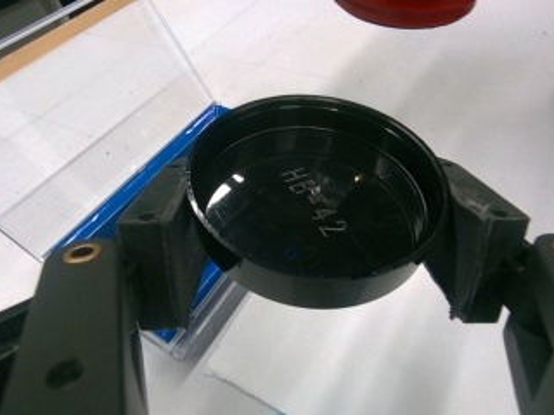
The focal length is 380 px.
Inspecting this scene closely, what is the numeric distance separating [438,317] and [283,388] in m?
0.07

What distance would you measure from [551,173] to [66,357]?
228 millimetres

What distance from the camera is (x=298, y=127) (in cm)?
11.3

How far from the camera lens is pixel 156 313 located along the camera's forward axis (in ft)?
0.26

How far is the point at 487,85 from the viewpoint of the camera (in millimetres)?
247

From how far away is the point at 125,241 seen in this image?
0.07 m

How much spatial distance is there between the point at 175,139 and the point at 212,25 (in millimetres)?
194

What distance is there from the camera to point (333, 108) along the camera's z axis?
0.349 ft

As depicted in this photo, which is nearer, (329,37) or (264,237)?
(264,237)

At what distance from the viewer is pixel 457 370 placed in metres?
0.14

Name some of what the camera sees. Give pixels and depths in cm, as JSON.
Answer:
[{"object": "black cap", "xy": [315, 222], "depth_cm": 9.2}]

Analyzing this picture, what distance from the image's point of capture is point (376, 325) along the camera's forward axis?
156 millimetres

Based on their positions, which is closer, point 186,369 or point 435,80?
point 186,369

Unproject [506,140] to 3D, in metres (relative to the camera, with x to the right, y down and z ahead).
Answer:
(0.133, -0.039, 0.213)

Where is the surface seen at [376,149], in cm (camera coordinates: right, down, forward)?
(2.9, -1.7, 10.9)

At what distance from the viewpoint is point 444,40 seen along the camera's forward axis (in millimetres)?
292

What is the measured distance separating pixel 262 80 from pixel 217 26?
117mm

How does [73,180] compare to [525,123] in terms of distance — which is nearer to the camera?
[525,123]
